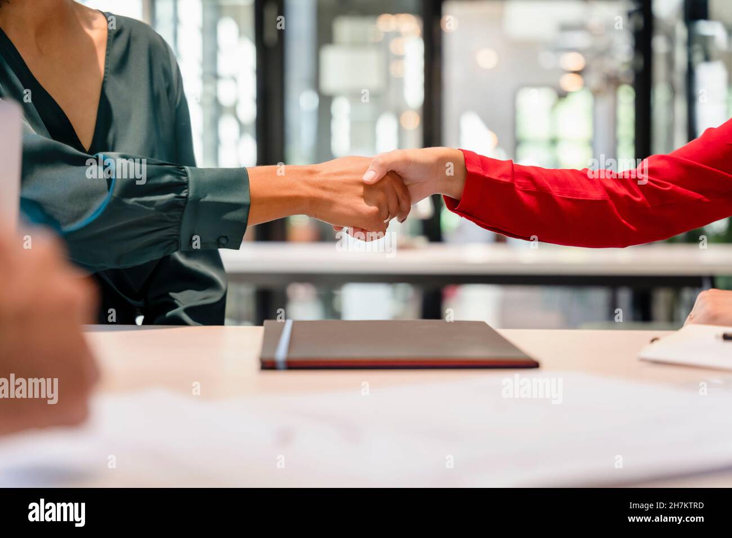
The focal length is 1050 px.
> Range to the white elastic band on notebook near (283, 346)? Measure in meters. Roughly is fine.
Approx. 1.07 m.
> Distance of the black notebook near (387, 344) from camera < 0.77 m? Yes or no?
No.
> Tell me the distance from the viewpoint to point (677, 180). Measure in meters. Roughly is fine.
Approx. 1.49 m.
> How far away from the viewer does point (363, 434) sit? Measure in meters. Roughly is fine.
Approx. 0.86 m.
> How far does the camera sit from point (584, 443)? Measure in meters. Roughly is fine.
Approx. 0.85 m.
